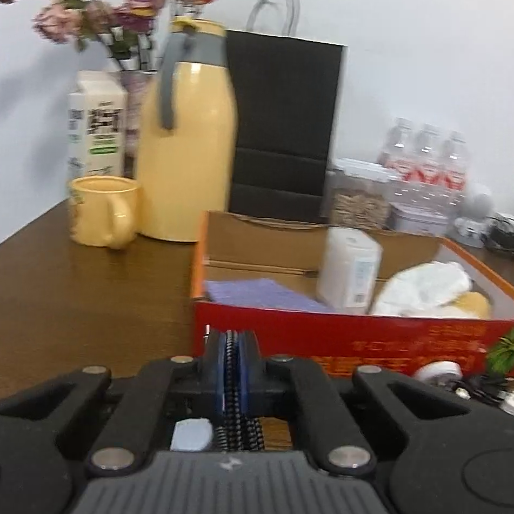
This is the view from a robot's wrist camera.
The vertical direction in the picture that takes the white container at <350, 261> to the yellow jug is up.
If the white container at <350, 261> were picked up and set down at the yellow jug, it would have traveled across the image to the left.
